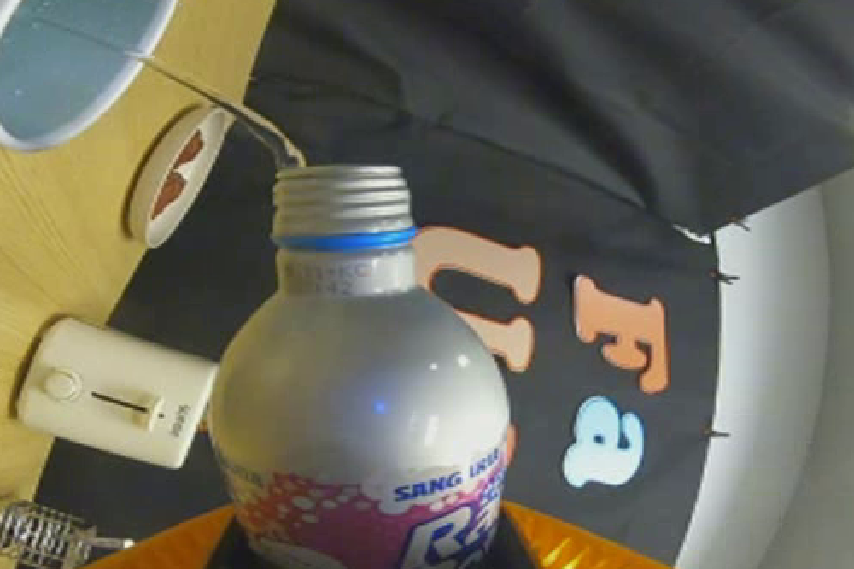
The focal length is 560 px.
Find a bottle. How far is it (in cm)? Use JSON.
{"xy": [362, 404], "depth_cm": 9.6}
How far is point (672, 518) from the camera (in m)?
1.051
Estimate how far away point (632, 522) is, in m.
1.016
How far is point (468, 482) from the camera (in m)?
0.103
